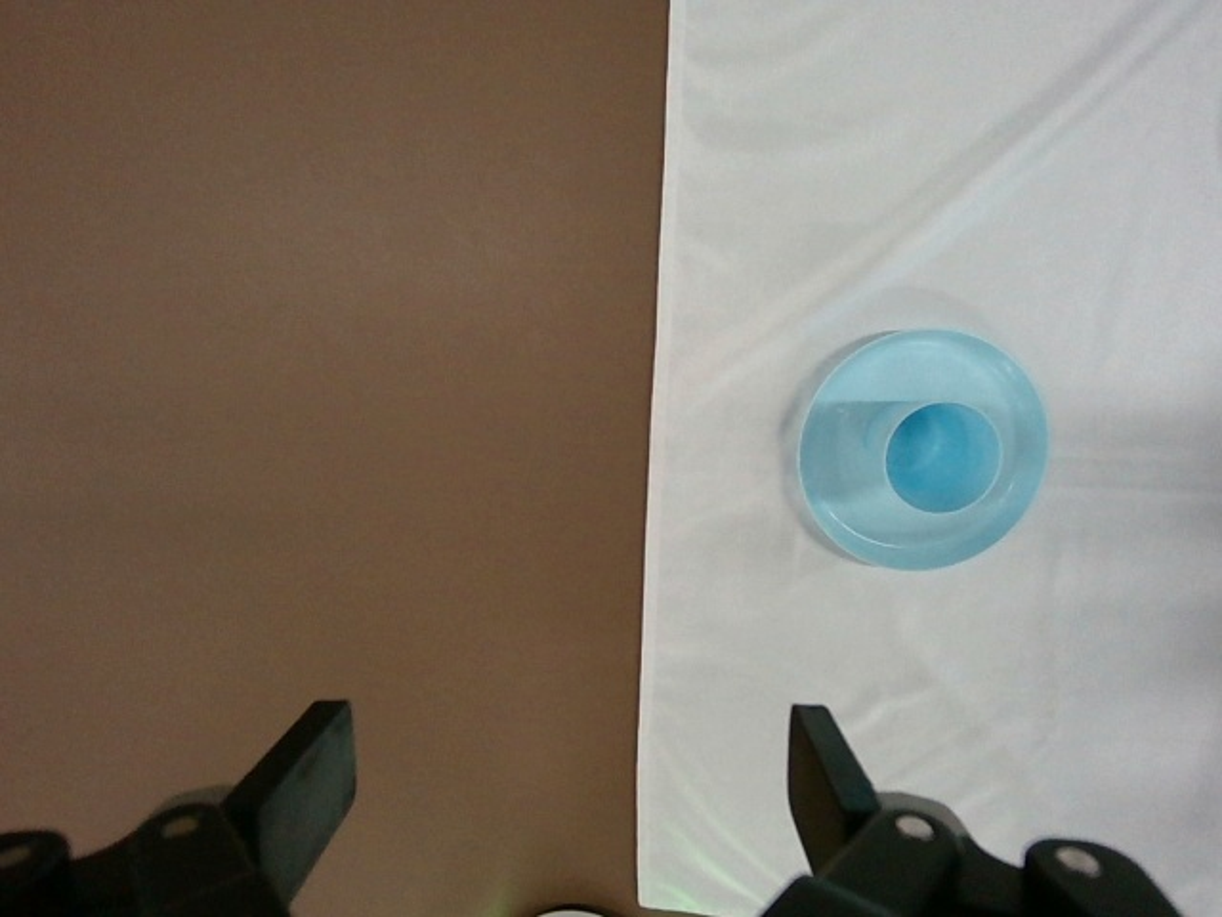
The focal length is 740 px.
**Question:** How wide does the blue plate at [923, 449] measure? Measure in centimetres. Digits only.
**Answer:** 18.4

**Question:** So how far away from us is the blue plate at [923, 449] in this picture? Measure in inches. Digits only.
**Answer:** 21.4

